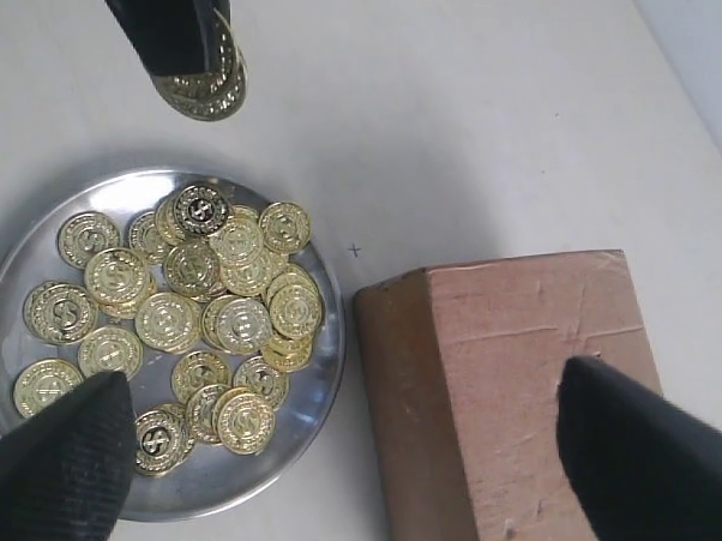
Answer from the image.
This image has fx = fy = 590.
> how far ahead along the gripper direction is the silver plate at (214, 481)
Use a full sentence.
Ignoring sideways offset, the silver plate at (214, 481) is ahead of the fingertips along the tool axis by 168 millimeters.
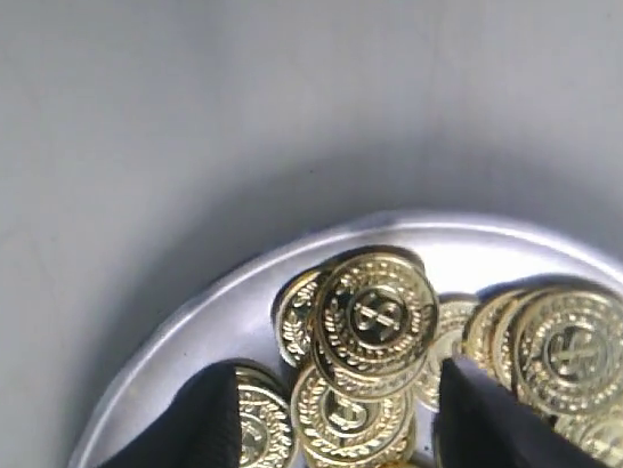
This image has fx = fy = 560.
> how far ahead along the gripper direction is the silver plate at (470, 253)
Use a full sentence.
Ignoring sideways offset, the silver plate at (470, 253) is ahead of the fingertips along the tool axis by 45 millimeters.
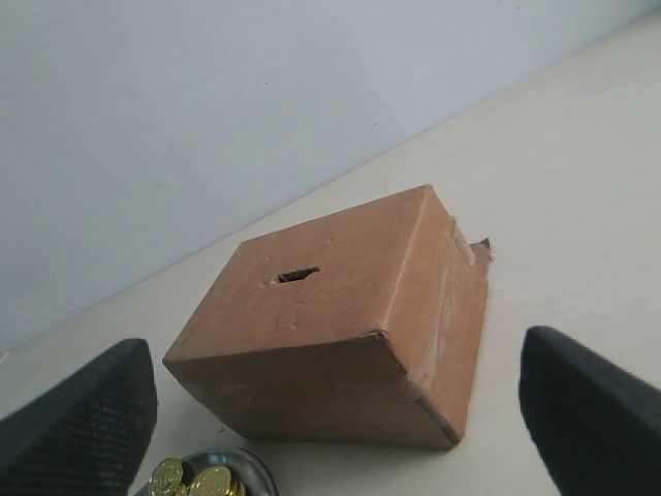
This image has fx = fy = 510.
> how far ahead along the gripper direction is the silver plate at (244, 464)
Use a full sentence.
Ignoring sideways offset, the silver plate at (244, 464) is ahead of the fingertips along the tool axis by 197 millimeters.
